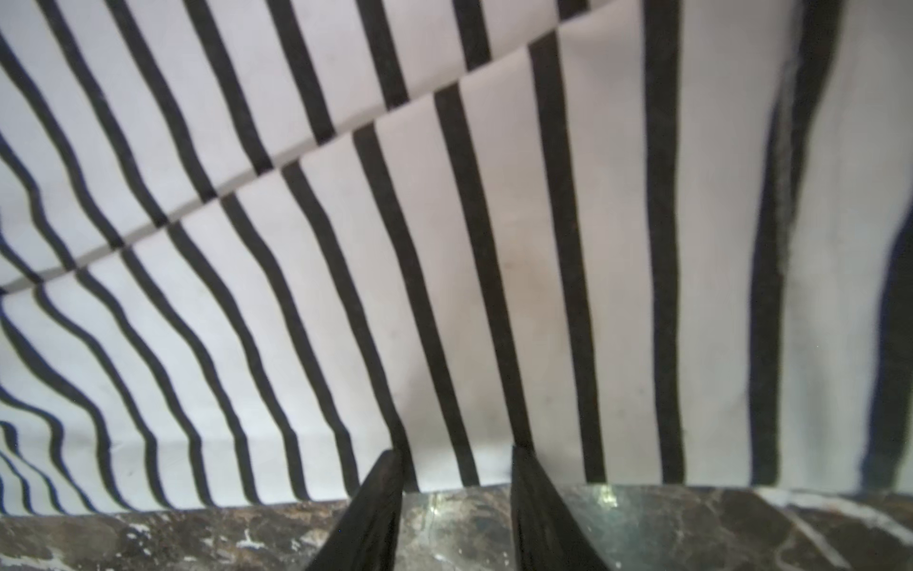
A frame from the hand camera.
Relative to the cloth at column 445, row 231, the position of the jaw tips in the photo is lower.
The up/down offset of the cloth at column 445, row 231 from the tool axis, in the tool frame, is 0.06 metres up.
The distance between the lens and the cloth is 0.08 metres.
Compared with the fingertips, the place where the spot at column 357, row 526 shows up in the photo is lower.
